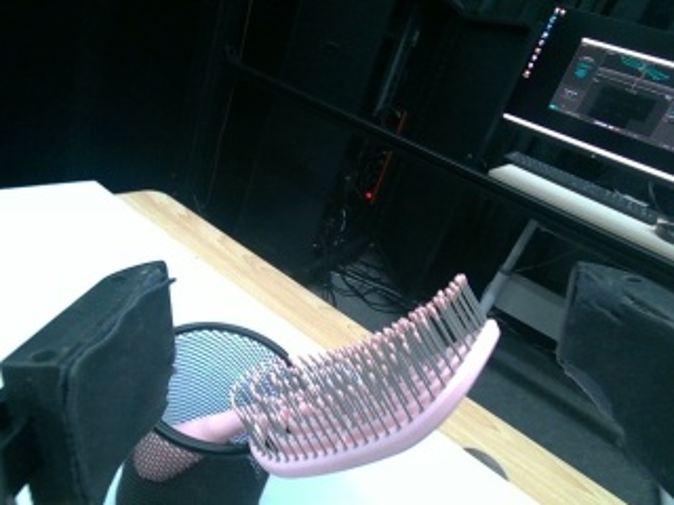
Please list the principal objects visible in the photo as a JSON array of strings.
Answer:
["hairbrush", "mesh container", "table", "monitor", "keyboard", "cables", "gripper fingers"]
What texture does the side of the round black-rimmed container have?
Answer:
The container has a mesh texture with many small openings.
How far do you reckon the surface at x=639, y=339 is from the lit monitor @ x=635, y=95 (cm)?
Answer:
151.9
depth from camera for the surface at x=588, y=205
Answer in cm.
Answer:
118.3
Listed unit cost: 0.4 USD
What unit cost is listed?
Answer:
The listed unit cost is 0.4 USD.
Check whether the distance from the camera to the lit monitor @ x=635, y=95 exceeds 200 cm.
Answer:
No.
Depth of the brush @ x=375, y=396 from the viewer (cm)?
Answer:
16.1
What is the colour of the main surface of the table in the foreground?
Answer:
The main surface of the table is white.
